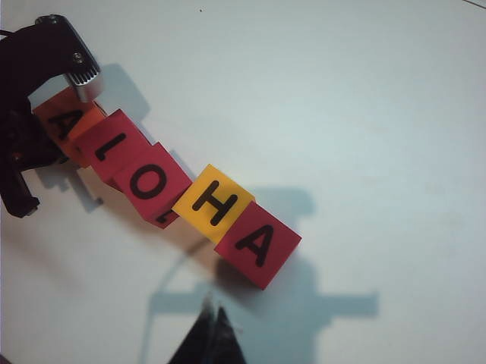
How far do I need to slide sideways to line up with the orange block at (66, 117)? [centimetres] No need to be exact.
Roughly 16 cm to the left for the orange block at (66, 117).
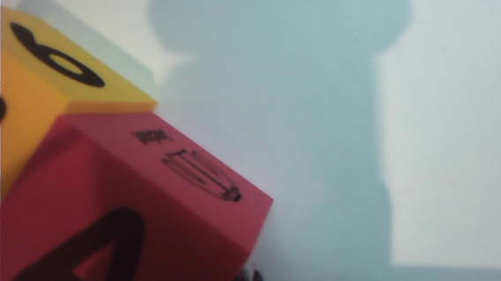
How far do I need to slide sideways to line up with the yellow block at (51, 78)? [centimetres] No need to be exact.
Roughly 4 cm to the left for the yellow block at (51, 78).
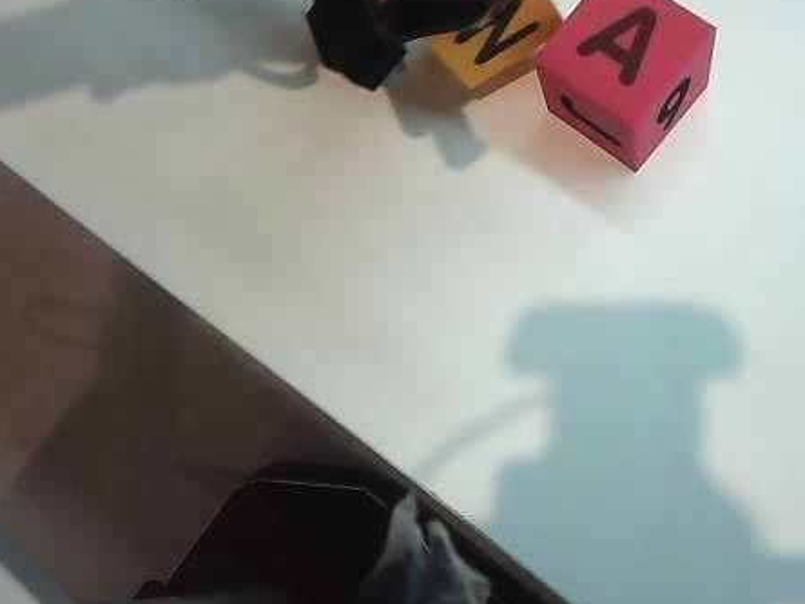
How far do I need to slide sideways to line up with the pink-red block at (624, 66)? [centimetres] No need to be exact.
Roughly 5 cm to the right for the pink-red block at (624, 66).
